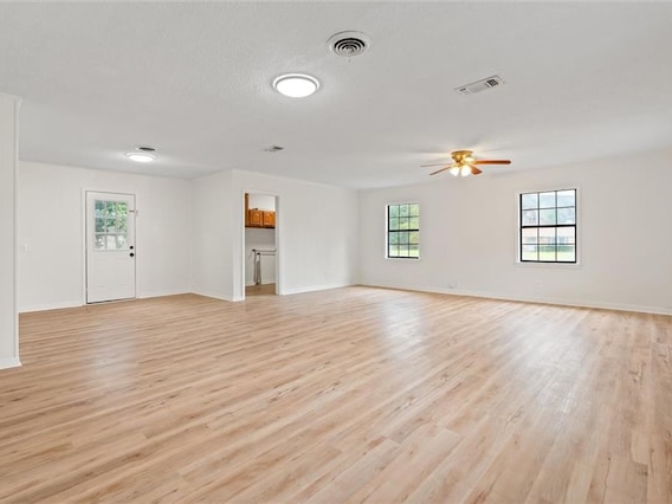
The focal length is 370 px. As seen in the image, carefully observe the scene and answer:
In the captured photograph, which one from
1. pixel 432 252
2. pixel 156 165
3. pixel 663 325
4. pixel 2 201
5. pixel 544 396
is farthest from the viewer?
pixel 432 252

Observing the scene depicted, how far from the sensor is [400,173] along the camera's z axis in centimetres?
718

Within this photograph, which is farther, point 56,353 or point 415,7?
point 56,353

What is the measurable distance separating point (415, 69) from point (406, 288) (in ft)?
20.8

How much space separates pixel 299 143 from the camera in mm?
5007

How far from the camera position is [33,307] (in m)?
5.91

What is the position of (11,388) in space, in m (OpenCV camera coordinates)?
(-2.49, 1.04, 2.73)

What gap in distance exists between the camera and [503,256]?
7.22 metres

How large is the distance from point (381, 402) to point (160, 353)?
2366 mm

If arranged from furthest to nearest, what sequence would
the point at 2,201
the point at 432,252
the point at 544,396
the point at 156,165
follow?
the point at 432,252
the point at 156,165
the point at 2,201
the point at 544,396

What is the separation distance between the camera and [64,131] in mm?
4318

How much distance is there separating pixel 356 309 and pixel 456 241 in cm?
310

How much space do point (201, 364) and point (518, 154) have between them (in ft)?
17.3

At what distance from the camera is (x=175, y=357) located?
3.49 m

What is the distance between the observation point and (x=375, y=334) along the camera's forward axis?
4.42 metres

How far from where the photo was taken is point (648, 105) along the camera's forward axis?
3.74 metres

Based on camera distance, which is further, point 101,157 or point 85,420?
point 101,157

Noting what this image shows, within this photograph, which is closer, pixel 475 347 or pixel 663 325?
pixel 475 347

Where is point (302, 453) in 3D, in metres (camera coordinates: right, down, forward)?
(-0.18, 1.06, 1.92)

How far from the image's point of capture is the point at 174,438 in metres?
2.05

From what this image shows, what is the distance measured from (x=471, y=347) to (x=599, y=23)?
114 inches

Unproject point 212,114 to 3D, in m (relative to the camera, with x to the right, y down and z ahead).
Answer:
(-1.31, -1.46, 3.83)

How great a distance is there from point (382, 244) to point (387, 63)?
6.57 metres
